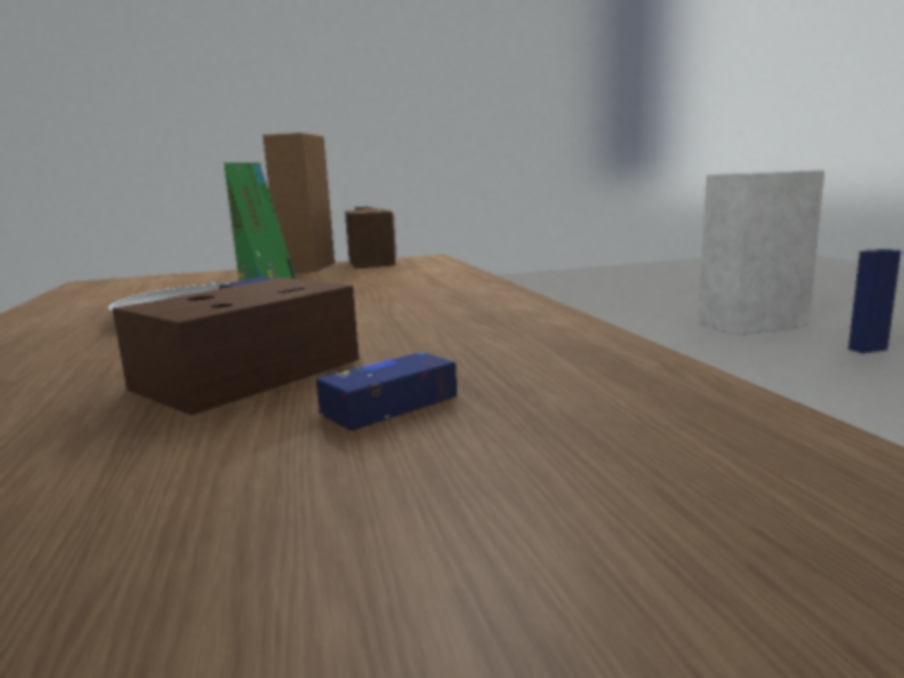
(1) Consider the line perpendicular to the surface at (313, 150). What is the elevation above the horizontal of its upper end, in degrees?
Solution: 0°
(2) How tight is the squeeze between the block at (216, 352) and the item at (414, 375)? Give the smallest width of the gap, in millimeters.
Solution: 57 mm
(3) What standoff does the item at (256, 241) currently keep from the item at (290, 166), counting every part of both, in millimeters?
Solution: 94 mm
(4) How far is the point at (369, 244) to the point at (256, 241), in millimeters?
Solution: 192 mm
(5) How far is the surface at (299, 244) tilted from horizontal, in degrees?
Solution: 90°
